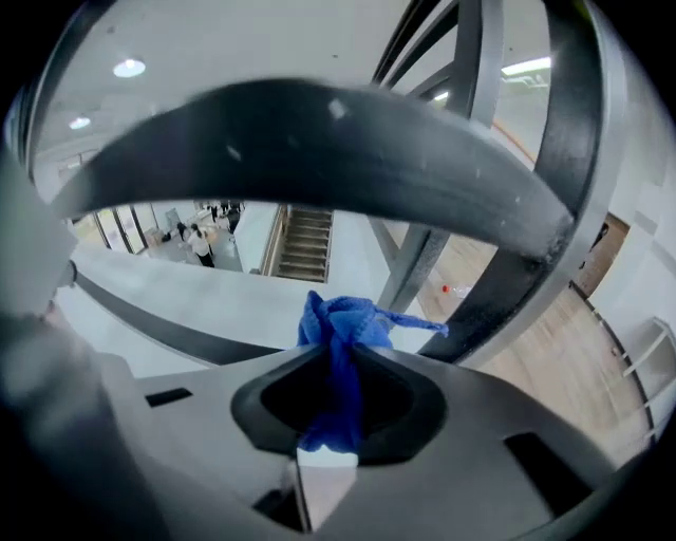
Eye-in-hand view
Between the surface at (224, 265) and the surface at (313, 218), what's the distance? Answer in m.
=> 3.29
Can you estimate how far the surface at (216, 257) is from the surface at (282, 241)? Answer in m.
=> 2.87
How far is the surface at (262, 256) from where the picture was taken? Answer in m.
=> 3.08
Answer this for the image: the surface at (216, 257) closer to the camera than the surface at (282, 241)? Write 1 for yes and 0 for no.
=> 0
